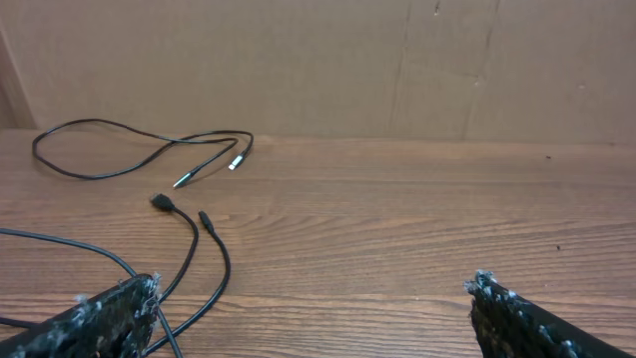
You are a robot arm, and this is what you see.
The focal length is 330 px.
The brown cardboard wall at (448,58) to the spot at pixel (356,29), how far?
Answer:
about 0.169 metres
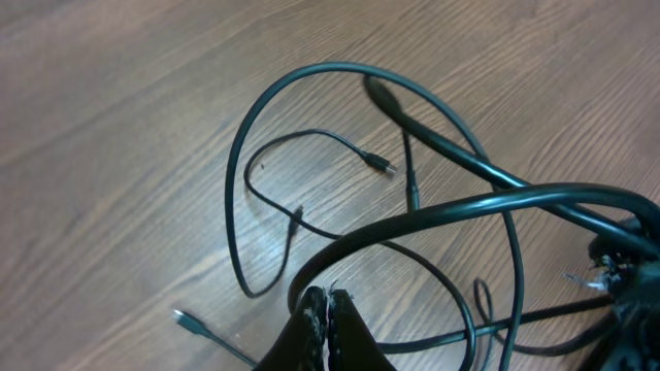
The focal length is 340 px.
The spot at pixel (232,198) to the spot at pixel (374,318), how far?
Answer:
about 0.205 metres
